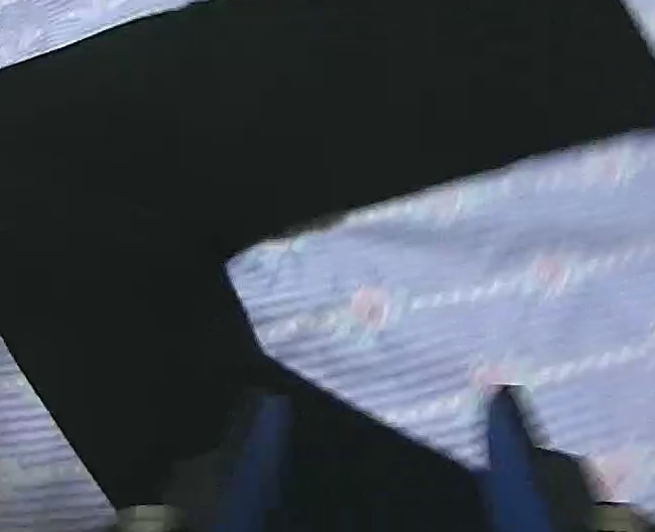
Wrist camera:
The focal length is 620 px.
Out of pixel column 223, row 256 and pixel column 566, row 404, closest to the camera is pixel column 566, row 404.
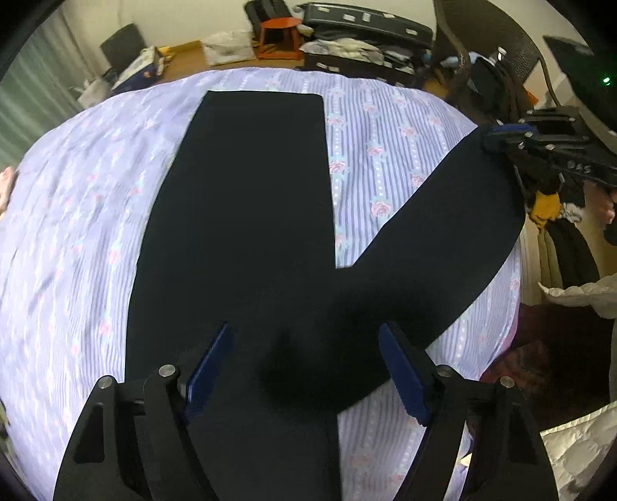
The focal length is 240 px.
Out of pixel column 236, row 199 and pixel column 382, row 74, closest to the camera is pixel column 236, row 199.
